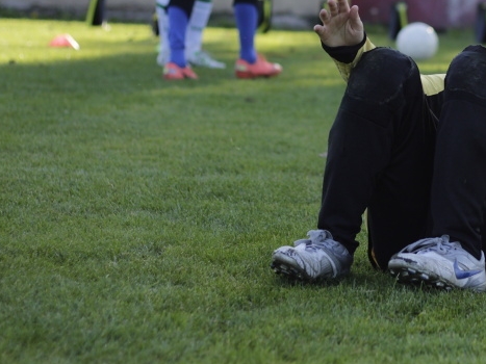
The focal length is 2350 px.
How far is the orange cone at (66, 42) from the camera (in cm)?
1825.0
